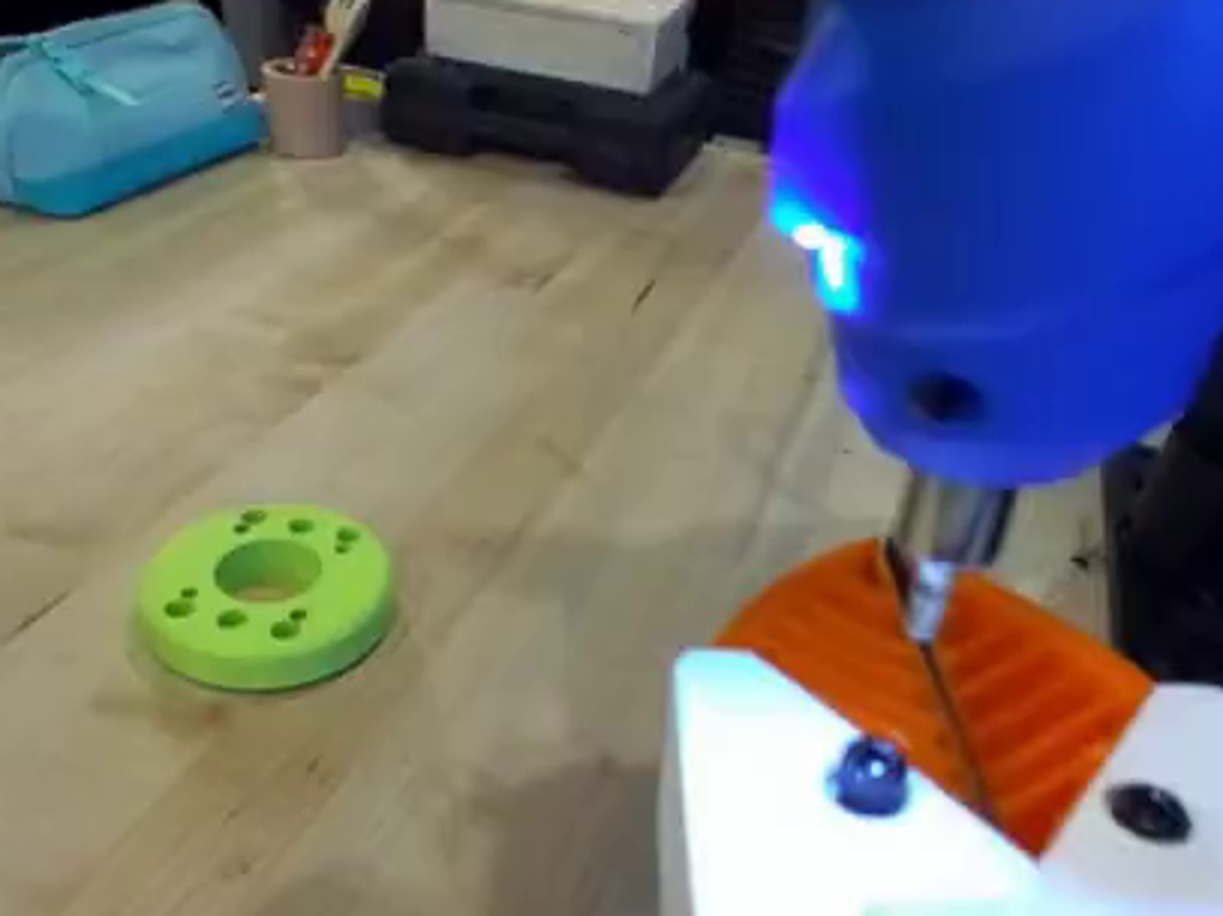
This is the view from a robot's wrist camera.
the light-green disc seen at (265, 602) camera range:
412 millimeters.
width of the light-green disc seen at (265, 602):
88 millimeters.
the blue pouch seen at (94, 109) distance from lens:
687 millimeters.
